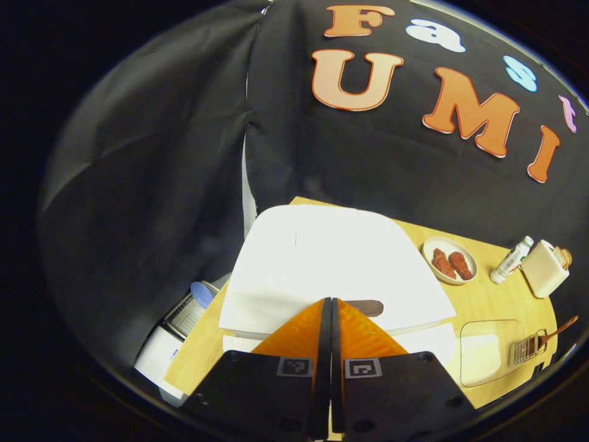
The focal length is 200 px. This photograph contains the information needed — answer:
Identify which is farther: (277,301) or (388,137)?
(388,137)

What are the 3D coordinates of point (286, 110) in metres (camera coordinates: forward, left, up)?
(0.712, 0.059, 0.526)

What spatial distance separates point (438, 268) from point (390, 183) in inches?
16.12

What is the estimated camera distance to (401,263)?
198 mm

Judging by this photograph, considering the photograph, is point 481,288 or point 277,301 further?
point 481,288

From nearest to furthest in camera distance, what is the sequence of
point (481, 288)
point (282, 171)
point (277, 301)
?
point (277, 301)
point (481, 288)
point (282, 171)

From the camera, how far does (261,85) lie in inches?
25.61

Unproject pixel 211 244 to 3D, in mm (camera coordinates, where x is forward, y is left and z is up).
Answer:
(883, 402, -122)

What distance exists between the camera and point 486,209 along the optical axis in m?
0.495

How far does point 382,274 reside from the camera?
185 millimetres

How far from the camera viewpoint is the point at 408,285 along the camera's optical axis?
6.52 inches

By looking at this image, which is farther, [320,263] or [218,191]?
[218,191]

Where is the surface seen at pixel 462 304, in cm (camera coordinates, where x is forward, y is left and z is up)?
(29.9, -39.2, -23.7)

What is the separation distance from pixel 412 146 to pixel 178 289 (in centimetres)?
115.2

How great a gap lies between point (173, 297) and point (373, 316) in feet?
2.978

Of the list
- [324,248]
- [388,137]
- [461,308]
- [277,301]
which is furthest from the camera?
[388,137]

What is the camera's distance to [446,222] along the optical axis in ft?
2.049

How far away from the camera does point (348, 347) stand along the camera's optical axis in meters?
0.073

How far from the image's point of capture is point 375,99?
0.507 meters

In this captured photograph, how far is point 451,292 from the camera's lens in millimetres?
339

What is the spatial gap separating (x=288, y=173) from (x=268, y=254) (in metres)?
0.744

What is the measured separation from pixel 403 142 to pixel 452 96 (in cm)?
28.3

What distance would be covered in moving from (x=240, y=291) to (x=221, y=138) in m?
0.744
